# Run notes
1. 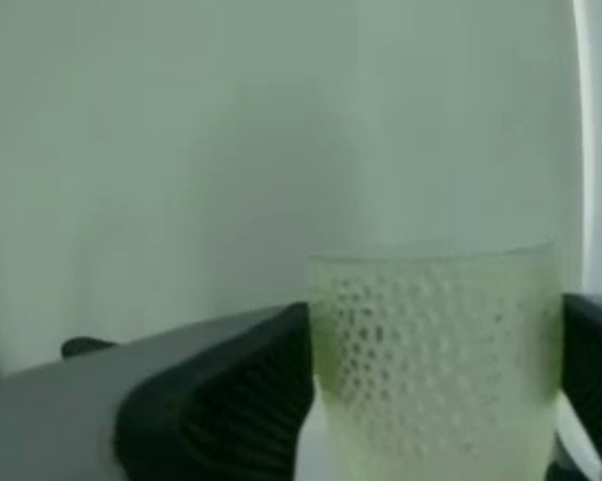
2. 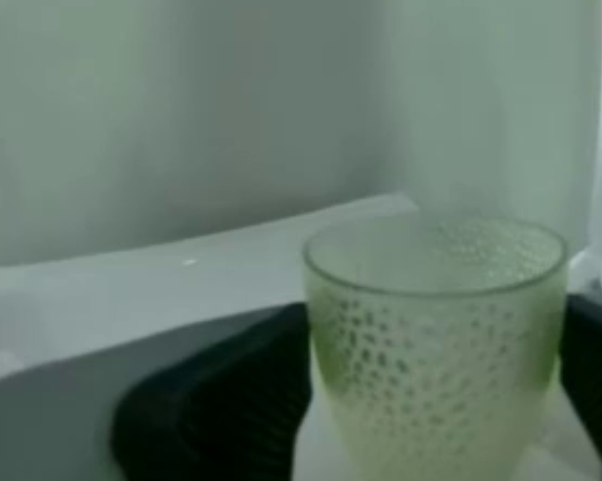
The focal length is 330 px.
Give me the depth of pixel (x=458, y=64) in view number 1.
567 millimeters
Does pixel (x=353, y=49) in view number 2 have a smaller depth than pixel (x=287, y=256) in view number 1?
yes
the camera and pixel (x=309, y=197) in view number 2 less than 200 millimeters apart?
no
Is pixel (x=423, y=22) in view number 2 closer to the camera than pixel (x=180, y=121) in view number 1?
yes
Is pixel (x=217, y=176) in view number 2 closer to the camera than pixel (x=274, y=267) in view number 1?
yes
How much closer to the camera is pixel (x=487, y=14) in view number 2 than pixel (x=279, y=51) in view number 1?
142 millimeters
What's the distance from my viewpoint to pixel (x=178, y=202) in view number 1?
491 millimeters
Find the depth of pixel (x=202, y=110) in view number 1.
475 millimeters
